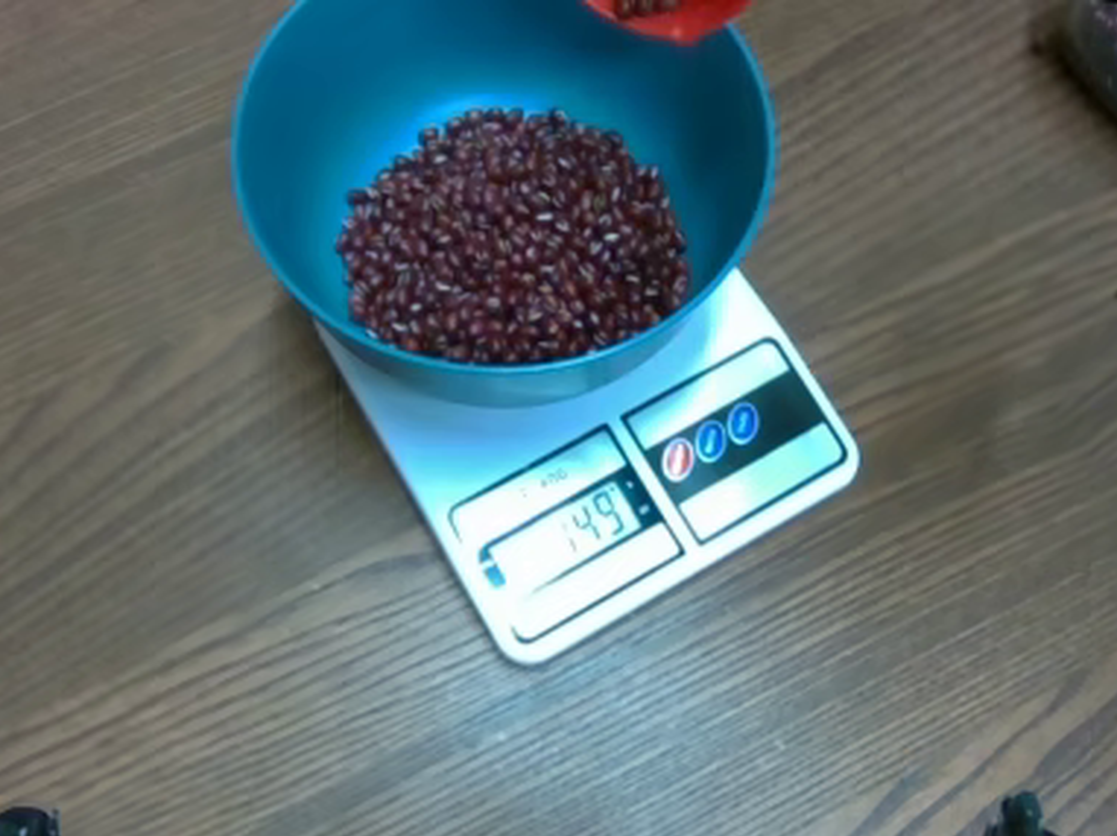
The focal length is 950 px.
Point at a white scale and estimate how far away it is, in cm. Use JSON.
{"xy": [597, 492], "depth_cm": 34.5}
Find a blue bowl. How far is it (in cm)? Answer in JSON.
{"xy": [375, 68], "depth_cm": 34.1}
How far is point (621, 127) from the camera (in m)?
0.359
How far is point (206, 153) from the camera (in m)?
0.414
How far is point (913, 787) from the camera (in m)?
0.331
